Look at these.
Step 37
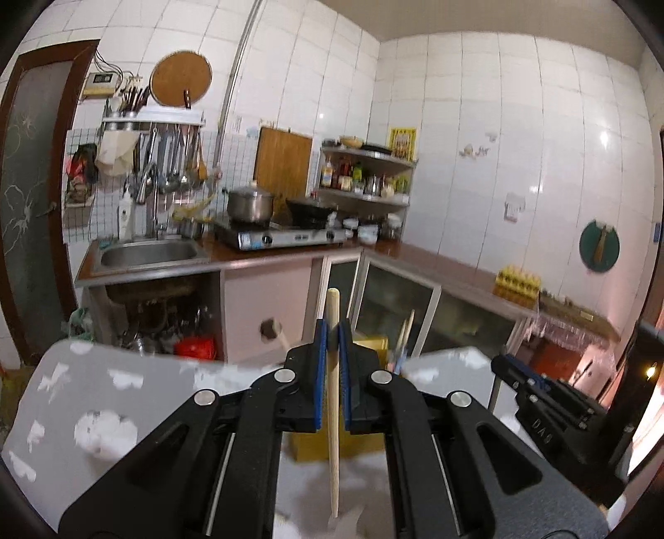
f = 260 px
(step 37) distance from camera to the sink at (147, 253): 0.91 m.
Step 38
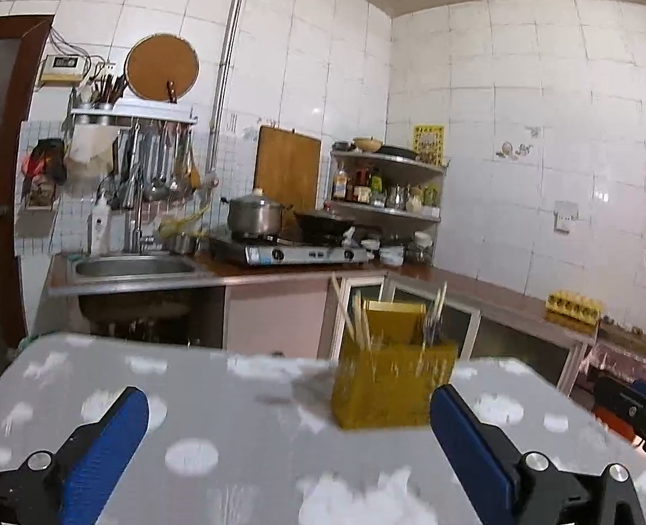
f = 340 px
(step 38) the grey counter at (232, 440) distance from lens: 0.36 m.
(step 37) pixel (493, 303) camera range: 1.06 m.
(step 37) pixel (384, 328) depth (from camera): 1.59 m.
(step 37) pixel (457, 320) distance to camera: 1.25 m.
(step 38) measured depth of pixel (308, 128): 1.98 m.
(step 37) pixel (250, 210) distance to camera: 1.18 m.
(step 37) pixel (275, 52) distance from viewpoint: 1.26 m.
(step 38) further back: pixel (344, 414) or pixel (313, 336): Pixel (313, 336).
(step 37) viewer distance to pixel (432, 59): 1.53 m.
